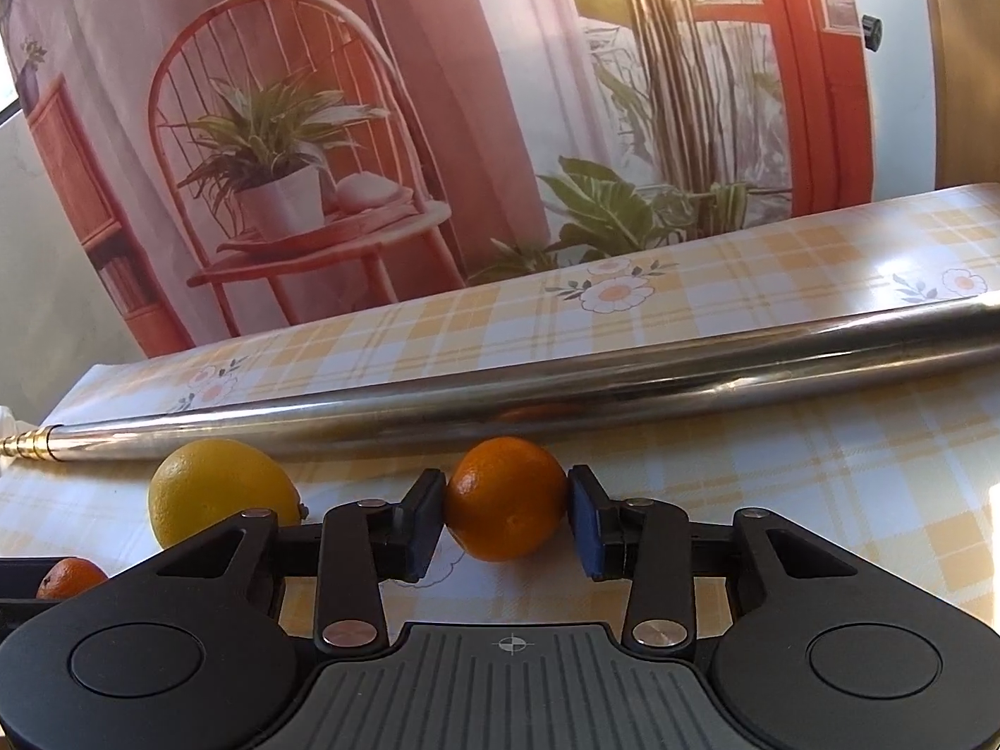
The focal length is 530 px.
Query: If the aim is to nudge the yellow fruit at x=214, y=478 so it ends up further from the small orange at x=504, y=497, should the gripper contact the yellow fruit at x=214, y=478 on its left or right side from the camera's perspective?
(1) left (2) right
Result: (2)
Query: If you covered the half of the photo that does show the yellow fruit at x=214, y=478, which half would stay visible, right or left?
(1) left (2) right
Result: (2)
